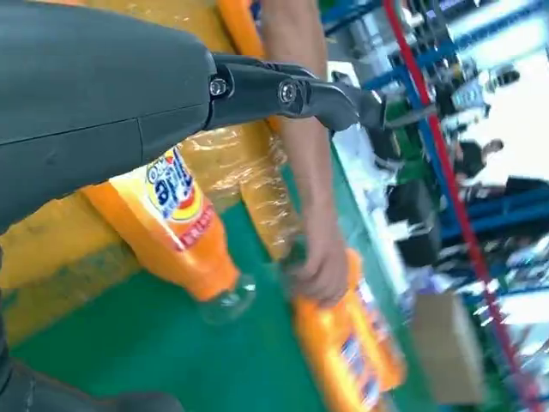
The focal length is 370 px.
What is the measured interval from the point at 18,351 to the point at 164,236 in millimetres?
128

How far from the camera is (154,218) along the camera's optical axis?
299 mm

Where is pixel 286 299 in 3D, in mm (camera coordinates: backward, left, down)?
(-544, -18, 137)

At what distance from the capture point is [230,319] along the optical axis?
1.398 feet

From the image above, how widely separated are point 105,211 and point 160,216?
49mm

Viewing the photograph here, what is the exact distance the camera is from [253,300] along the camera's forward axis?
0.476 m

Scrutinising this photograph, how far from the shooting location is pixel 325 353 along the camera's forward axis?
1.560 ft

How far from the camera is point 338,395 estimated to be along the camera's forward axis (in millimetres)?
482

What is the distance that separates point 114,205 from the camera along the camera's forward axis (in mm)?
297

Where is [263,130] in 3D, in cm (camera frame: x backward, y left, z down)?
(-63.0, 1.9, -12.9)

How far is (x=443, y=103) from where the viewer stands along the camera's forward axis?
368.7 cm

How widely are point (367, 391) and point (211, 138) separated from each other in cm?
40.8

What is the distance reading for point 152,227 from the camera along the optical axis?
300mm

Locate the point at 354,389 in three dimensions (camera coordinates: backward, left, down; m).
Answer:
(-0.487, -0.105, 0.242)

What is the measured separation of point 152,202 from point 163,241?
0.113 feet

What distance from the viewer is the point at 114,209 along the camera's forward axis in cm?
30.0
